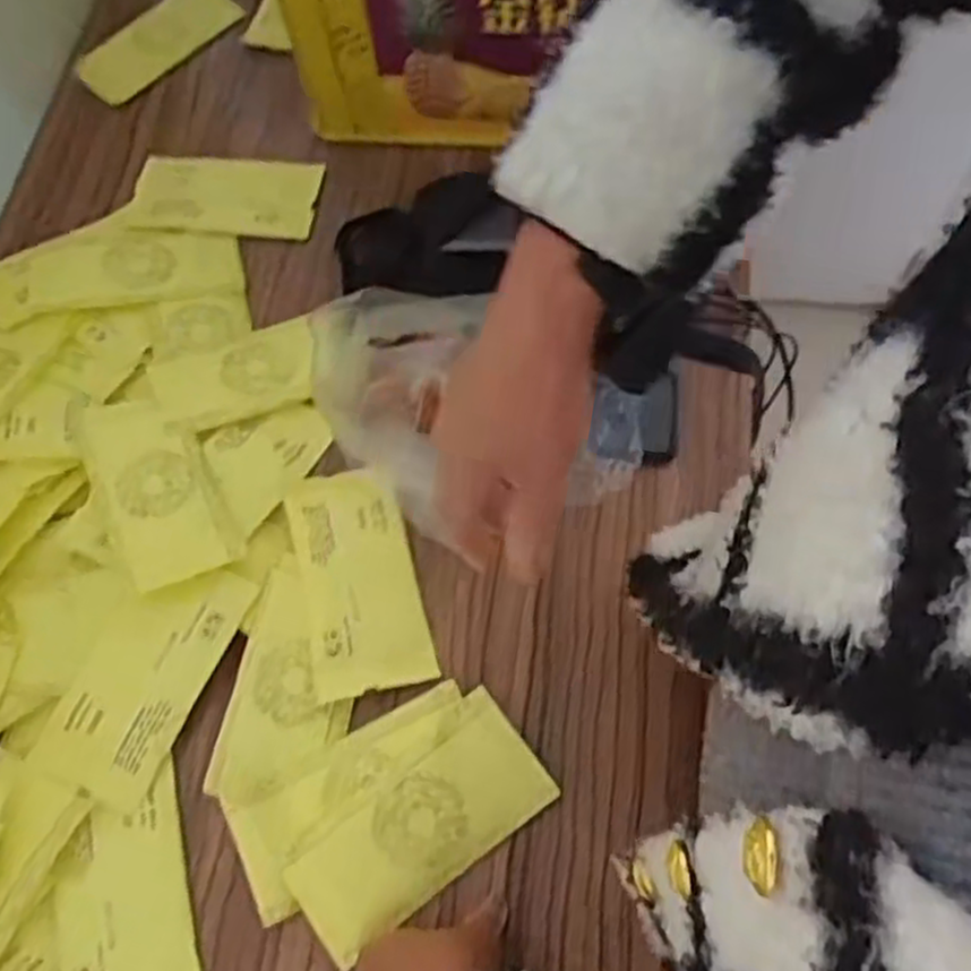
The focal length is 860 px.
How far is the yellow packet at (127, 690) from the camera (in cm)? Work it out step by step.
Endpoints: (229, 570), (93, 799)
Physical size ≈ 19.0 cm
Size in pixels = √((229 − 93)² + (799 − 570)²) = 266 px
Depth = focal length × physical size ÷ size in pixels = 860 × 19.0 ÷ 266 = 61.4 cm
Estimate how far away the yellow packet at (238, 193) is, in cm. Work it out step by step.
Endpoints: (133, 193), (316, 204)
Physical size ≈ 17.8 cm
Size in pixels = √((316 − 133)² + (204 − 193)²) = 183 px
Depth = focal length × physical size ÷ size in pixels = 860 × 17.8 ÷ 183 = 83.7 cm
